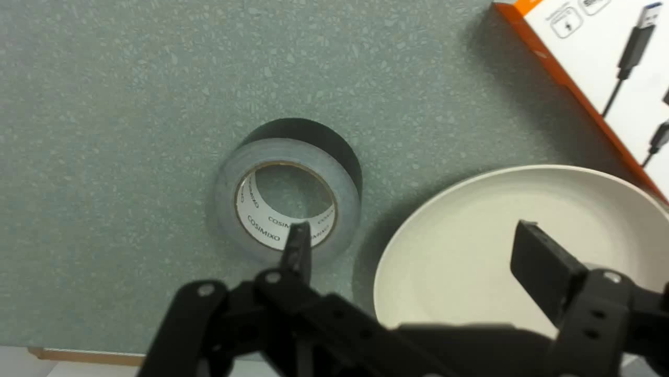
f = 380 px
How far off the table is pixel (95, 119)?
0.0 cm

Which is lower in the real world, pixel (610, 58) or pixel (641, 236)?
pixel (641, 236)

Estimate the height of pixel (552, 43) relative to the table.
4.3 cm

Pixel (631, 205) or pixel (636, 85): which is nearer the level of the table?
pixel (631, 205)

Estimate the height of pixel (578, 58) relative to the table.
4.4 cm

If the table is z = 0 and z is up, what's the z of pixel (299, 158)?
5.7 cm

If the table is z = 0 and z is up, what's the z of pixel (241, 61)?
0.0 cm

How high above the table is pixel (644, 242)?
1.6 cm

